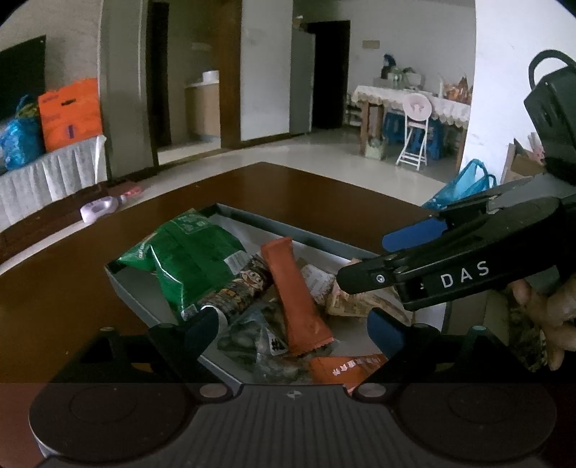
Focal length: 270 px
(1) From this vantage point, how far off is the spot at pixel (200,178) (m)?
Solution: 2.226 m
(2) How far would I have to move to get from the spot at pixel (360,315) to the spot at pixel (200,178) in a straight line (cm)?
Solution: 227.2 cm
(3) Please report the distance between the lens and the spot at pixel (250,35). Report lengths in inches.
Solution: 103.4 in
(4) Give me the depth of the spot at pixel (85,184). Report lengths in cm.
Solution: 143.7 cm
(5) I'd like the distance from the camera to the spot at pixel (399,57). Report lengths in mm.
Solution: 3941 mm
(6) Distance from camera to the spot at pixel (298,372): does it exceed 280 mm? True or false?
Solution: false
